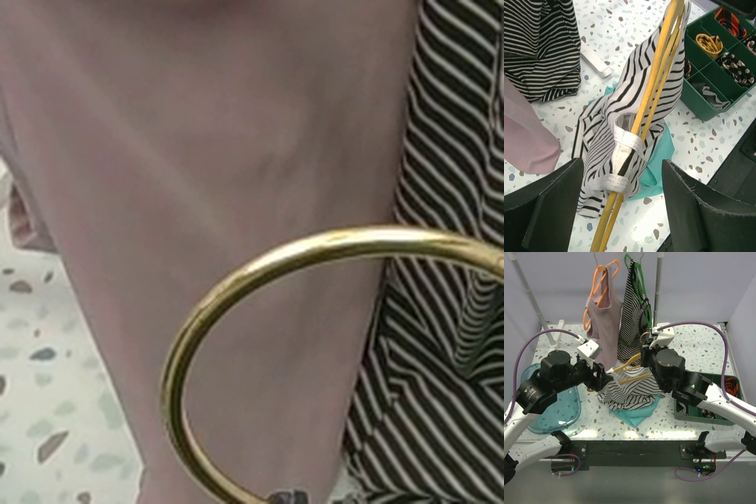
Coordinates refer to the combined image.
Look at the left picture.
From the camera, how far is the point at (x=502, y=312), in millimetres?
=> Depth: 450 mm.
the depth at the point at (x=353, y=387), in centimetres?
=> 56.3 cm or so.
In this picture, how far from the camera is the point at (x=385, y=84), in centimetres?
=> The camera is 51.2 cm from the point at (x=385, y=84).
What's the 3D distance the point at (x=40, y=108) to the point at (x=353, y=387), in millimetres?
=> 277 mm or so.
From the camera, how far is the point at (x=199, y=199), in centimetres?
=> The depth is 45.2 cm.
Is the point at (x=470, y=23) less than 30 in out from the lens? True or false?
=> true
